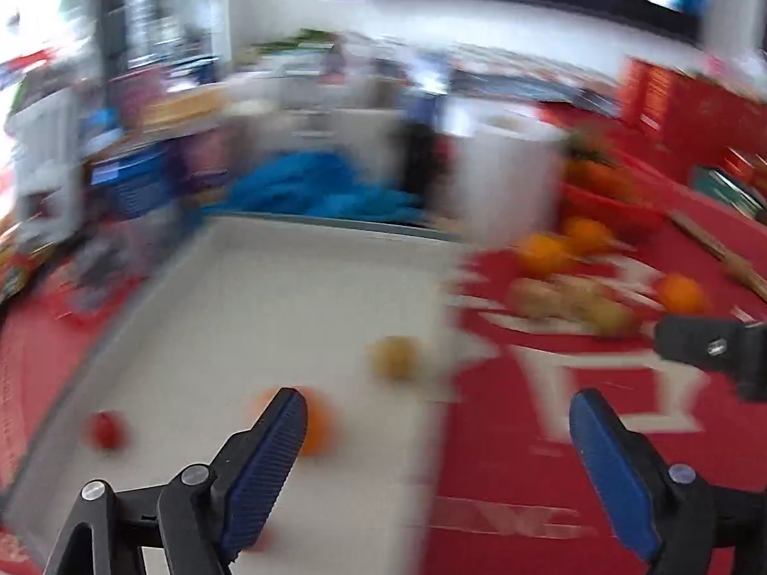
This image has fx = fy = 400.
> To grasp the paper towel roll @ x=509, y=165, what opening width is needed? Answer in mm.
84 mm.
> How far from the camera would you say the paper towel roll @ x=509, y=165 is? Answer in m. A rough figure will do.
0.28 m.
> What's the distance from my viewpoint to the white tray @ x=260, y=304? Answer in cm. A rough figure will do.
25 cm.
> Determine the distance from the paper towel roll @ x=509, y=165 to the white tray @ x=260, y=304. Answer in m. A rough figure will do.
0.21 m.
